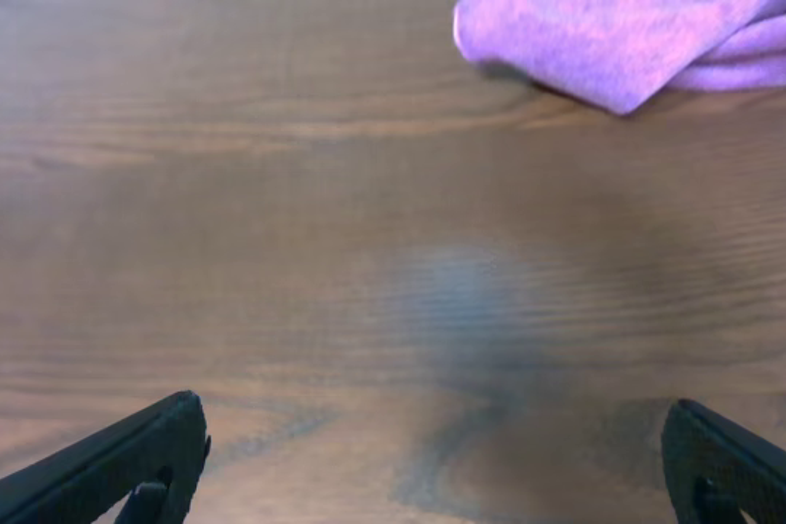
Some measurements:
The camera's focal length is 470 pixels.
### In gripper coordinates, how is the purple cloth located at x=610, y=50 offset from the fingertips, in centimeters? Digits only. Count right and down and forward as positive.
+10.2, -6.9, +22.2

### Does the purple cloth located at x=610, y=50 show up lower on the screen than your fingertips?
no

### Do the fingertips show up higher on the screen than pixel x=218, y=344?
no

